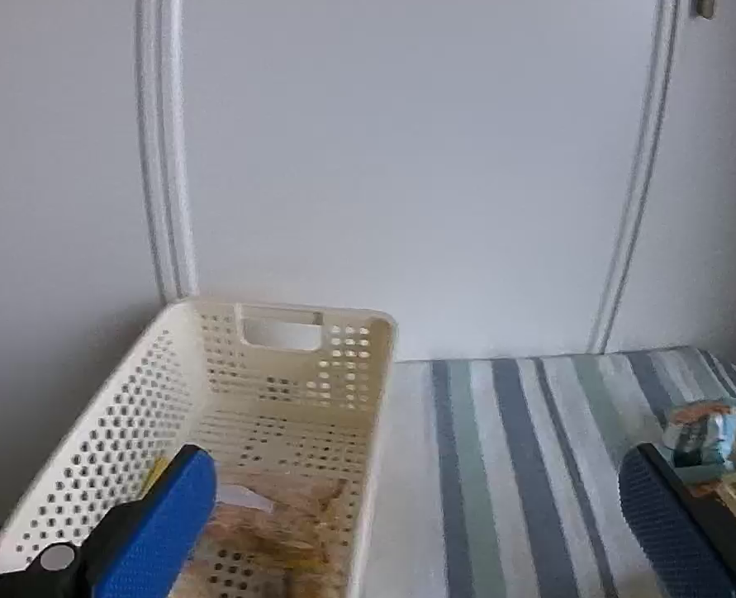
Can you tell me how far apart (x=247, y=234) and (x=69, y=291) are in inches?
7.44

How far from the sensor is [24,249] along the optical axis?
1.322 feet

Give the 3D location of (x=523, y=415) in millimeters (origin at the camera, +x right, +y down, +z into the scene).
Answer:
(142, 108, 446)

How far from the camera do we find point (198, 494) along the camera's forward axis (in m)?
0.101

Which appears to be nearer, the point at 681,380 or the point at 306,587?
the point at 306,587

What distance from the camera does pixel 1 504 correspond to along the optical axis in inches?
22.49

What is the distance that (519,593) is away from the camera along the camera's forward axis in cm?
28.8

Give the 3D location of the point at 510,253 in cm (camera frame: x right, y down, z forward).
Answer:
(13.2, -4.2, 46.1)

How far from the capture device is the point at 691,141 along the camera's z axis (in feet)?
1.365

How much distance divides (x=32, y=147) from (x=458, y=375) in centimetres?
45.4

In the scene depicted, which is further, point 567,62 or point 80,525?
point 567,62

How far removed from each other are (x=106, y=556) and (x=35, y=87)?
41.9 centimetres

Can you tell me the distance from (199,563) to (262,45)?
374 millimetres

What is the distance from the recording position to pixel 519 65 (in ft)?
1.227

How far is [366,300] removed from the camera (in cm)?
47.0

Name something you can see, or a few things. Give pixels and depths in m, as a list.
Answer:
- striped tablecloth [500,593]: 0.288 m
- cream perforated basket [287,428]: 0.421 m

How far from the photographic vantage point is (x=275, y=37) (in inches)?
13.71

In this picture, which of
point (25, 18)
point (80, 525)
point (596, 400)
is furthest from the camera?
point (596, 400)
